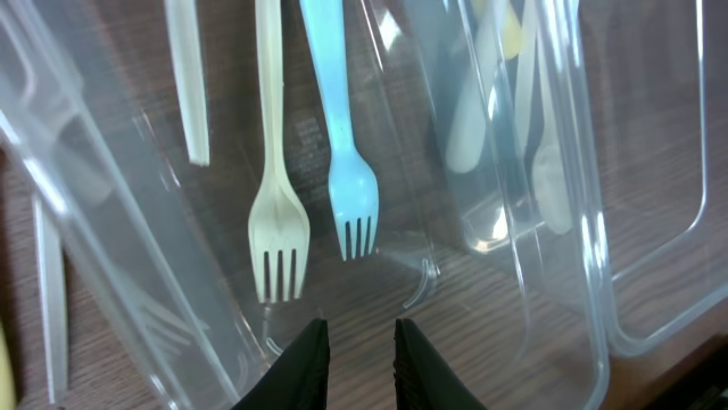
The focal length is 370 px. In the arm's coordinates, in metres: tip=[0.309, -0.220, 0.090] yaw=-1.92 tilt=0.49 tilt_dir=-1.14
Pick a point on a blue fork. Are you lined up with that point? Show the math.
Blue fork: at (353, 180)
Where the gripper would land: (298, 257)
Offset right in the image ≈ 0.029 m
Offset up in the image ≈ 0.035 m
Image right, in the arm's axes = (cos(yaw), sin(yaw)) = (cos(-1.92), sin(-1.92)) = (-0.342, -0.940)
Image up, in the arm's axes = (-sin(yaw), cos(yaw)) = (0.940, -0.342)
Move = offset right * image right + offset up * image up = 0.029 * (-0.342, -0.940) + 0.035 * (0.940, -0.342) = (0.023, -0.039) m
New position = tip + move = (0.309, -0.220) + (0.023, -0.039) = (0.332, -0.259) m
Length of the move = sqrt(0.023^2 + (-0.039)^2) = 0.045 m
Lined up (within 0.02 m)? 0.045 >= 0.02, so no
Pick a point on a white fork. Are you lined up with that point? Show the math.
White fork: at (279, 229)
Where the gripper would land: (298, 257)
Offset right in the image ≈ -0.009 m
Offset up in the image ≈ 0.014 m
Image right, in the arm's axes = (cos(yaw), sin(yaw)) = (cos(-1.92), sin(-1.92)) = (-0.342, -0.940)
Image up, in the arm's axes = (-sin(yaw), cos(yaw)) = (0.940, -0.342)
Move = offset right * image right + offset up * image up = -0.009 * (-0.342, -0.940) + 0.014 * (0.940, -0.342) = (0.016, 0.004) m
New position = tip + move = (0.309, -0.220) + (0.016, 0.004) = (0.325, -0.216) m
Length of the move = sqrt(0.016^2 + 0.004^2) = 0.016 m
Lined up (within 0.02 m)? 0.016 < 0.02, so yes
